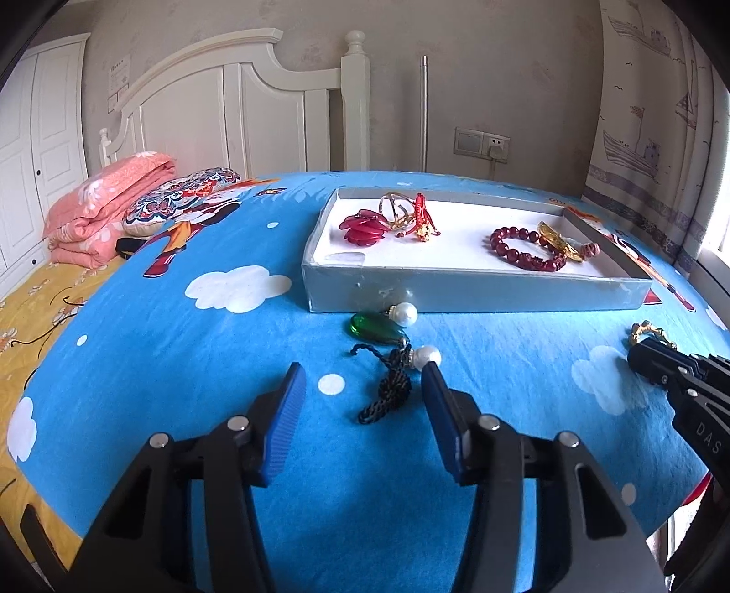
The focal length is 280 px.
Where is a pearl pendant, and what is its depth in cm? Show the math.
Location: (404, 314)
Endpoints: (391, 319), (417, 310)
Size in pixels = √((417 − 391)² + (319 − 310)²) = 28 px
Real size ≈ 1.6 cm
Distance from the camera = focal length × real size ÷ size in pixels = 280 × 1.6 ÷ 28 = 16.0 cm
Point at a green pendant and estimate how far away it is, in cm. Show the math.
Location: (376, 328)
Endpoints: (349, 324), (404, 332)
Size in pixels = √((404 − 349)² + (332 − 324)²) = 56 px
Real size ≈ 3.1 cm
Distance from the camera = focal length × real size ÷ size in pixels = 280 × 3.1 ÷ 56 = 15.5 cm
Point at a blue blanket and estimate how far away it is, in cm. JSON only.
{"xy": [363, 509], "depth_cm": 8.1}
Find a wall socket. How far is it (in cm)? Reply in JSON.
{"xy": [470, 143], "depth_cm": 72.0}
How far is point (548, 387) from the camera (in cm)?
12.0
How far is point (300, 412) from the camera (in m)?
0.116
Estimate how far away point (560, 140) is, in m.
0.621
